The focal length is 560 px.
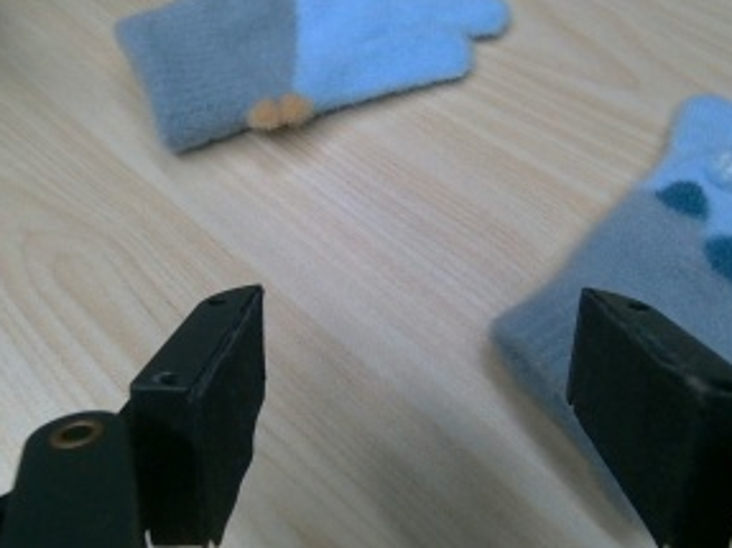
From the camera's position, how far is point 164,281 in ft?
0.510

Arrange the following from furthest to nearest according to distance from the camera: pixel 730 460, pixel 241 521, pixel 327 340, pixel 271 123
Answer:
1. pixel 271 123
2. pixel 327 340
3. pixel 241 521
4. pixel 730 460

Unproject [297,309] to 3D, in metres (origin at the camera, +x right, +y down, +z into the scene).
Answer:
(-0.019, 0.010, 0.150)

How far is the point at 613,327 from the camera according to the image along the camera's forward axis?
8.5cm

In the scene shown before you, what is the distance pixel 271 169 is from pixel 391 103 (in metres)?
0.046

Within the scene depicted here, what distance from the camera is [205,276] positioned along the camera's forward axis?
15.6 cm

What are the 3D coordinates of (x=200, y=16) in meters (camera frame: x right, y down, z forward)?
(-0.054, -0.084, 0.182)

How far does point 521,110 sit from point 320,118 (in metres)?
0.066

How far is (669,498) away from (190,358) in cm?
6.4

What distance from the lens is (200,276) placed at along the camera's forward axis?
0.156m

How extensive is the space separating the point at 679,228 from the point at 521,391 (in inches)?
2.26

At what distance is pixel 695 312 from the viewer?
129 millimetres

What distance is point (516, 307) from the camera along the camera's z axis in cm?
14.6

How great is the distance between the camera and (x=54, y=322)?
0.494 feet

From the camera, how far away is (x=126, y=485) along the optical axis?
0.179 feet

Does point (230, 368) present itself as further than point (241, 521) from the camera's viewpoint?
No

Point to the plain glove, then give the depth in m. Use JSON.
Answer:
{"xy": [309, 47], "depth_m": 0.183}

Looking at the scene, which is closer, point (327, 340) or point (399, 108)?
point (327, 340)
